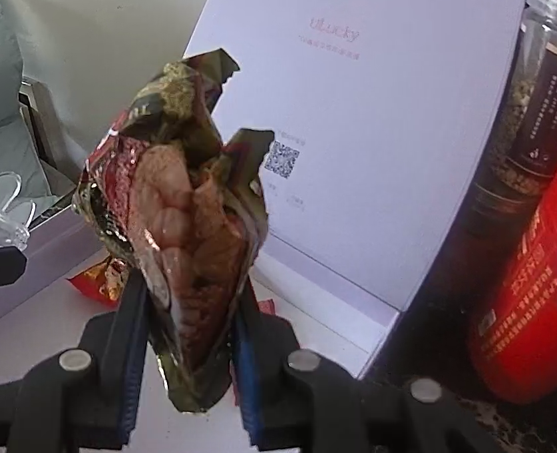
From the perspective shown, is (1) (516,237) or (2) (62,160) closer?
(1) (516,237)

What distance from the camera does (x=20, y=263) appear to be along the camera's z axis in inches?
6.15

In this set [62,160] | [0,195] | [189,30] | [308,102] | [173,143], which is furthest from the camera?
[62,160]

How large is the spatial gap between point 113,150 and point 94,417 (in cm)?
6.5

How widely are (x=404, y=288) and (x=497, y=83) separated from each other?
0.127 meters

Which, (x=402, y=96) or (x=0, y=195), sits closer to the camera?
(x=402, y=96)

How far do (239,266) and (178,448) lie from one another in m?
0.180

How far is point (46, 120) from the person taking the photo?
0.770 m

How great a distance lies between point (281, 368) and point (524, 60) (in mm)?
217

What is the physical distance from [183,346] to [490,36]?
227mm

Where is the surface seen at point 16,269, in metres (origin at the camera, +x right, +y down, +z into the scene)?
(-0.114, 0.022, 0.155)

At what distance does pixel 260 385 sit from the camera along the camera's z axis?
2.97 inches

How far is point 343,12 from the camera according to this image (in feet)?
0.774

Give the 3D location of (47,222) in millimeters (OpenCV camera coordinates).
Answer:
(-160, 0, 254)

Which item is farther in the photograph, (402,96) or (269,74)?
(269,74)

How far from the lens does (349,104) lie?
238 mm

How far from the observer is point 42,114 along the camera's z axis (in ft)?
2.493

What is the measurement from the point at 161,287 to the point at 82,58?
0.655 meters

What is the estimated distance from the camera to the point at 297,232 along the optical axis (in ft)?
0.841

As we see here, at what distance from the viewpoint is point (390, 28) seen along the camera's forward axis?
0.224m

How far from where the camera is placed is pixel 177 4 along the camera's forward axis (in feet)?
1.471

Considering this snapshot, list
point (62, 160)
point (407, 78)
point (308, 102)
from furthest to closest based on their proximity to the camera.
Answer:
point (62, 160)
point (308, 102)
point (407, 78)

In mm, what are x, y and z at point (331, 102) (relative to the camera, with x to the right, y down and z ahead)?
(35, -74, 243)
